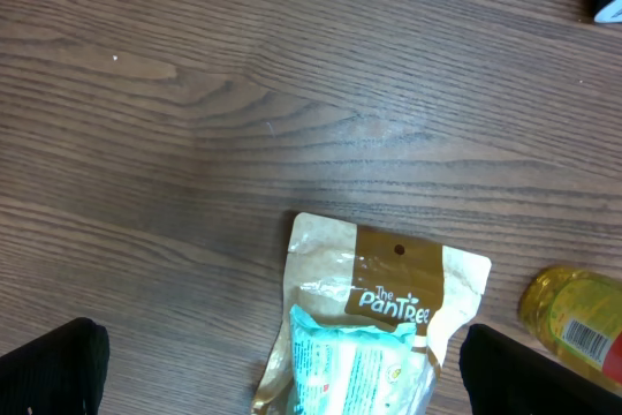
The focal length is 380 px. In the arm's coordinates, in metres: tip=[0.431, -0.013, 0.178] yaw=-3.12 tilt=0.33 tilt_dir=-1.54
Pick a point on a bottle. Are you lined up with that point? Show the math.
Bottle: pixel (582, 309)
Where the gripper would land: (279, 224)
Error right in the picture ≈ 0.191 m
Error up in the picture ≈ -0.043 m
Picture right, in the arm's axes = (cos(yaw), sin(yaw)) = (cos(-3.12), sin(-3.12)) = (-1.000, -0.022)
Picture up, in the arm's axes = (-sin(yaw), cos(yaw)) = (0.022, -1.000)
Move = error right · picture right + error up · picture up = 0.191 · (-1.000, -0.022) + (-0.043) · (0.022, -1.000) = (-0.192, 0.039) m
Goal = tip + move = (0.431, -0.013) + (-0.192, 0.039) = (0.239, 0.026) m
Length of the move = √((-0.192)² + 0.039²) = 0.196 m
Lined up (within 0.02 m)? 0.196 ≥ 0.02, so no
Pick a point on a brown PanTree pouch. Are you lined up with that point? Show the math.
Brown PanTree pouch: pixel (369, 277)
Where the gripper would land: (279, 224)
Error right in the picture ≈ 0.059 m
Error up in the picture ≈ -0.028 m
Picture right, in the arm's axes = (cos(yaw), sin(yaw)) = (cos(-3.12), sin(-3.12)) = (-1.000, -0.022)
Picture up, in the arm's axes = (-sin(yaw), cos(yaw)) = (0.022, -1.000)
Move = error right · picture right + error up · picture up = 0.059 · (-1.000, -0.022) + (-0.028) · (0.022, -1.000) = (-0.060, 0.027) m
Goal = tip + move = (0.431, -0.013) + (-0.060, 0.027) = (0.371, 0.014) m
Length of the move = √((-0.060)² + 0.027²) = 0.066 m
Lined up (within 0.02 m)? 0.066 ≥ 0.02, so no
